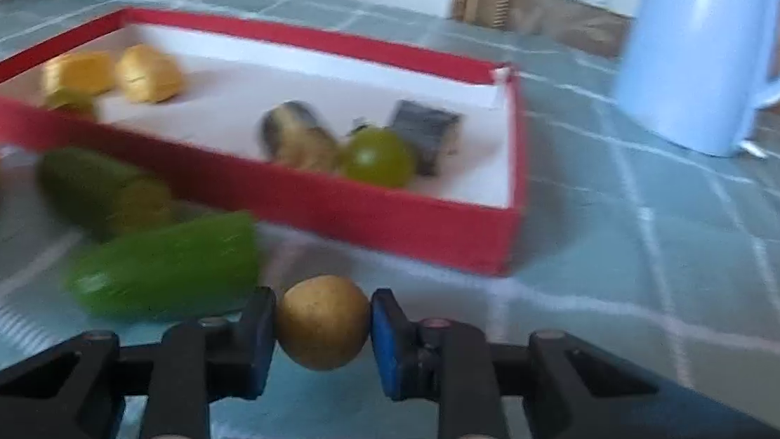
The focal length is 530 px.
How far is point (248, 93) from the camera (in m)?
0.352
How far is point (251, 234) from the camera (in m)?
0.180
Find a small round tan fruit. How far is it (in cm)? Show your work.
Location: (323, 323)
Edge pixels: (323, 274), (323, 371)
Size in pixels = 371 − 274 = 97 px
Physical size ≈ 2.5 cm
Depth = focal length × physical size ÷ size in pixels = 530 × 2.5 ÷ 97 = 13.7 cm
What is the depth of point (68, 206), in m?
0.210
